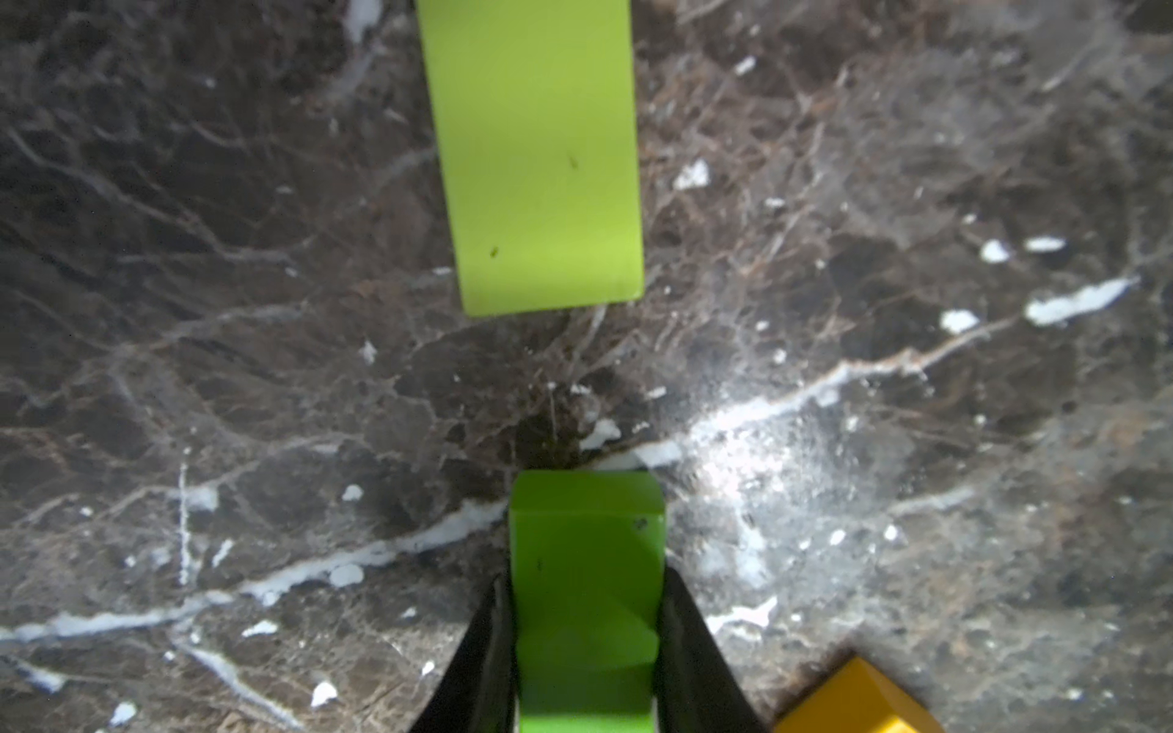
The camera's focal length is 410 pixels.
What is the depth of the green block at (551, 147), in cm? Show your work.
Real size ~ 3.0 cm
Edges: (440, 158), (636, 139)
Apparent size = sqrt((636 - 440)**2 + (158 - 139)**2) = 197 px
Depth = focal length * real size / apparent size = 410 * 3.0 / 197 = 6.2 cm
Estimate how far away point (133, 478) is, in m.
0.09
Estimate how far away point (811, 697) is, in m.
0.10
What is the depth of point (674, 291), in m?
0.08
